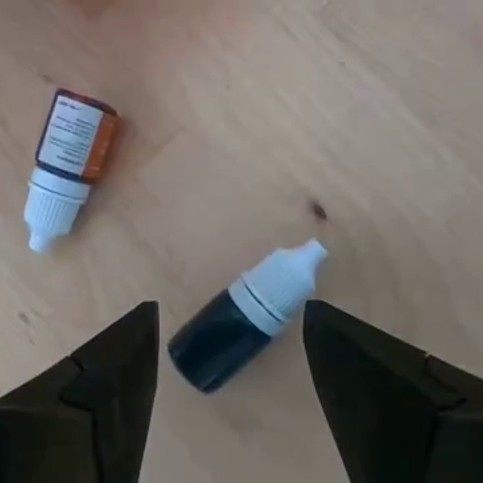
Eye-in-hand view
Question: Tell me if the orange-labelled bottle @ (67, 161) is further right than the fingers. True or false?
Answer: false

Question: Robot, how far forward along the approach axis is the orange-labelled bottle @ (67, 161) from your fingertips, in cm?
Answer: about 3.0 cm

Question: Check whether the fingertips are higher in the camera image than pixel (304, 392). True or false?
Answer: true

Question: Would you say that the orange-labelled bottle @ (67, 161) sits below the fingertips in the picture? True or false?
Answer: false

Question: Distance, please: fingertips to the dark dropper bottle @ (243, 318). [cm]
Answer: about 0.3 cm

